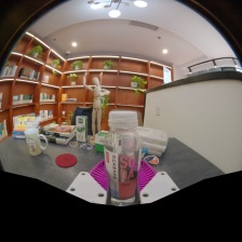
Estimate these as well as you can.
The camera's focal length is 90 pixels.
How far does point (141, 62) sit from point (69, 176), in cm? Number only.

281.4

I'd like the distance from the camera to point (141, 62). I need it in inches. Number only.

88.6

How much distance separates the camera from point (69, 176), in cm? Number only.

20.5

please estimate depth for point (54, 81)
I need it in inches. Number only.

78.5

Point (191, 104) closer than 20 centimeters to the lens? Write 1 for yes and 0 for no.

0

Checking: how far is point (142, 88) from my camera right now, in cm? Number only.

234.3

